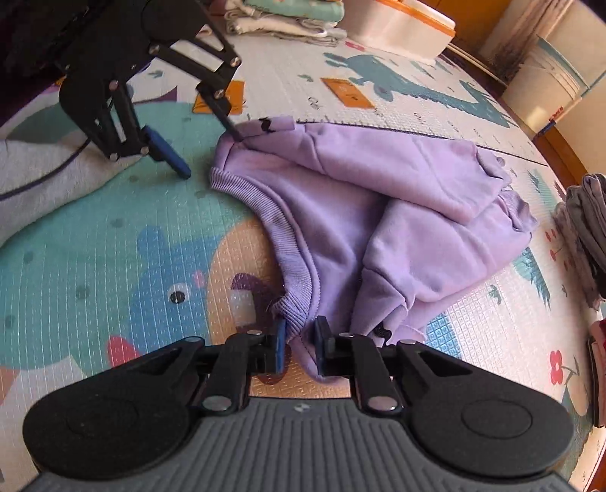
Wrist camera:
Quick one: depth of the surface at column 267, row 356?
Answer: ~9.4 centimeters
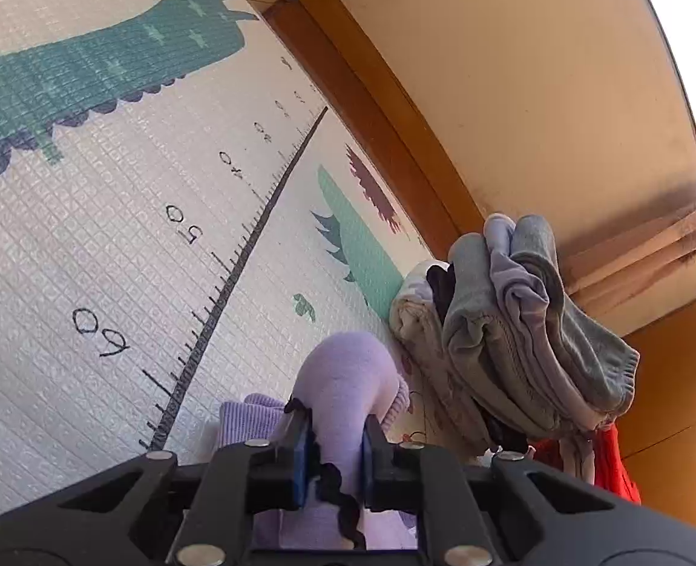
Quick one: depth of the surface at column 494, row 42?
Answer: ~114.9 centimeters
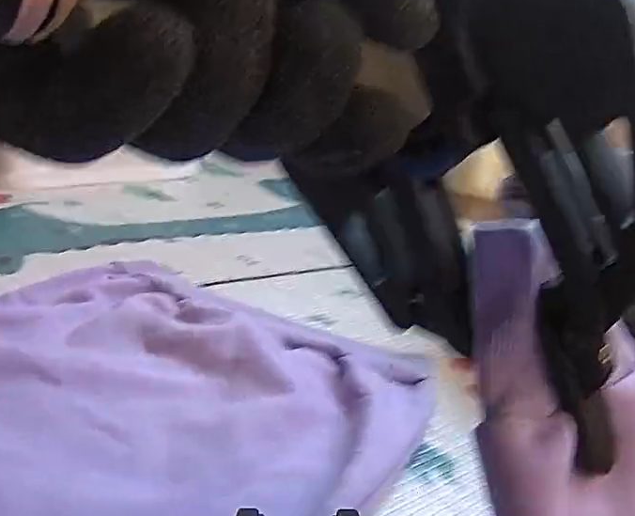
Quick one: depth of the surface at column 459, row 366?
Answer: ~57.8 centimeters
